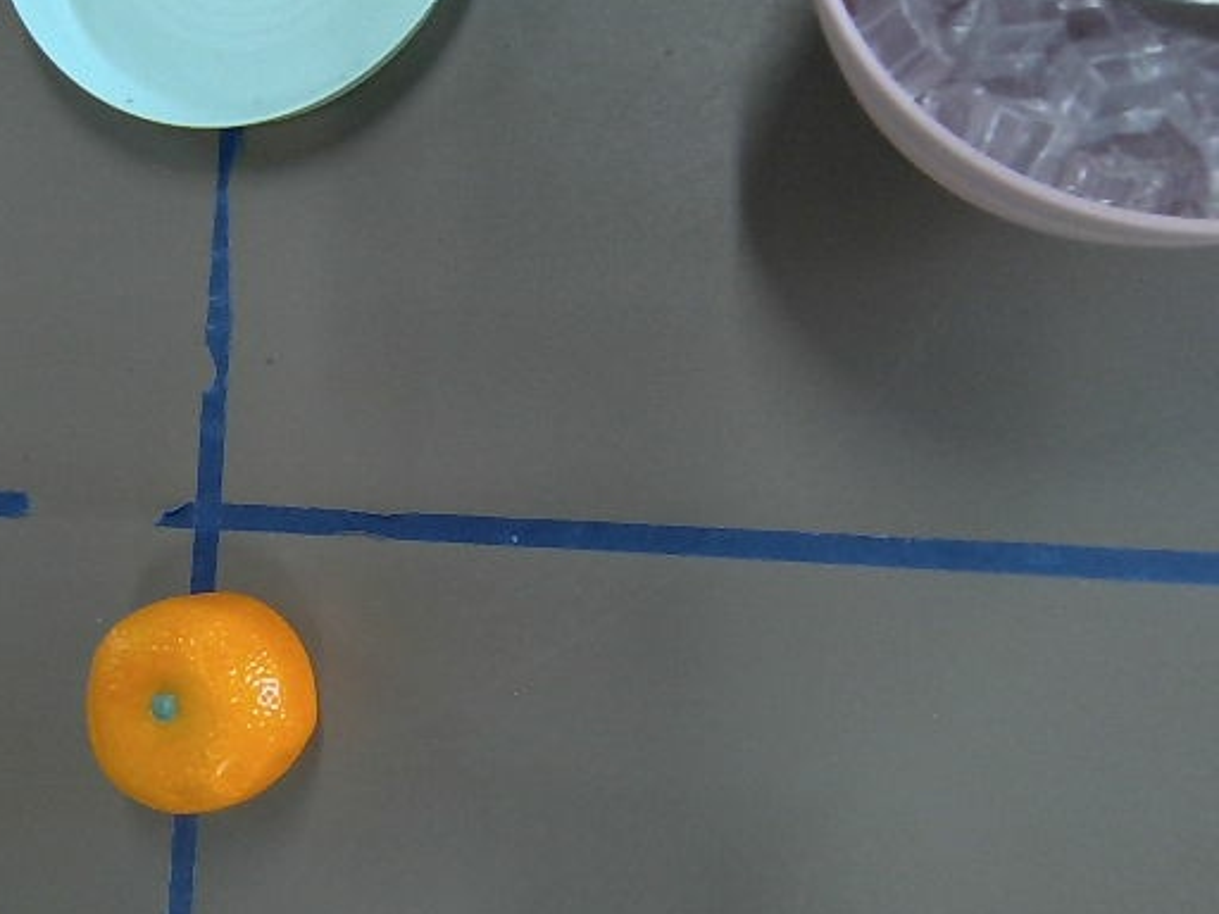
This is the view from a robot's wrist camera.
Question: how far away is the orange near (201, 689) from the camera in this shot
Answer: roughly 0.344 m

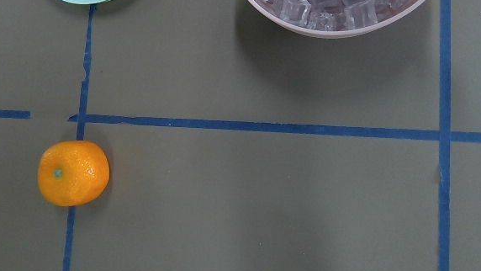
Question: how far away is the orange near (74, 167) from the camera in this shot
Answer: roughly 0.411 m

